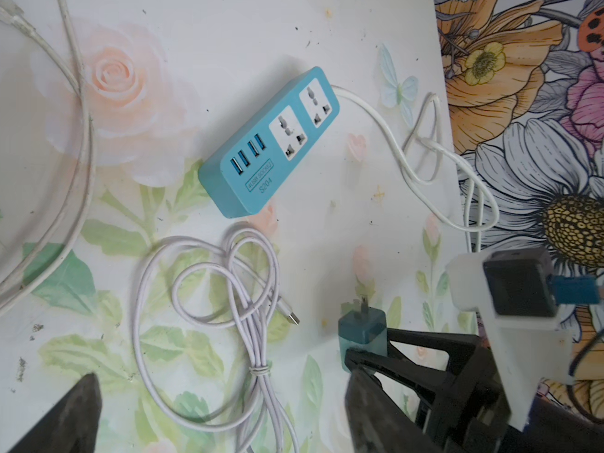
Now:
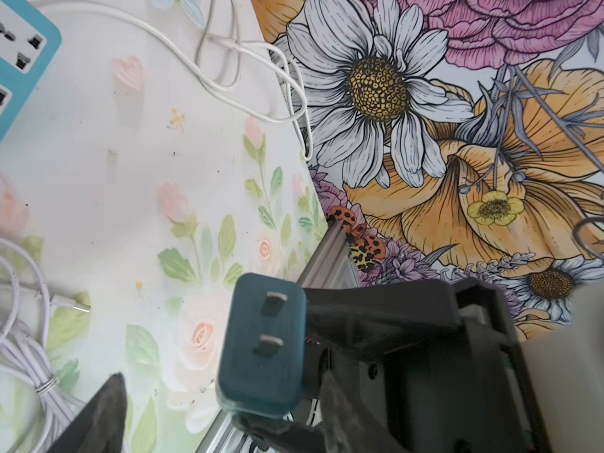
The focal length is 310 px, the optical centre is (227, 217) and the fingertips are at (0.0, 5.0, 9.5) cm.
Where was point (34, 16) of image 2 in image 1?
[329, 93]
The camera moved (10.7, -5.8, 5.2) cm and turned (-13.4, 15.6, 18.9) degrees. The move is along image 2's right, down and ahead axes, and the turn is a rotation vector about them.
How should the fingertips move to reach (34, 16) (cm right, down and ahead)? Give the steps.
Match in image 1: (329, 93)
Lens distortion: small
With the camera's turn undone = (329, 93) rotated by (13.4, -15.6, -18.9) degrees = (188, -11)
Shift in x = 188 − 34 = 154 px
Pixels from centre = 188 − 227 = -39 px
Depth = (focal length × move right − pixels from centre × move ahead) ÷ shift = (310 × 10.7 − (-39) × 5.2) ÷ 154 = (3317 − (-202.8)) ÷ 154 = 3519.8 ÷ 154 = 22.9 cm
Right of the camera ≈ -14.3 cm
Down from the camera ≈ -13.9 cm
Offset = (right, down, depth) − fingertips = (-14.3, -13.9, 22.9) − (0.0, 5.0, 9.5) = (-14.3, -18.9, 13.4) cm
Would closing now pinch that exact spot? no
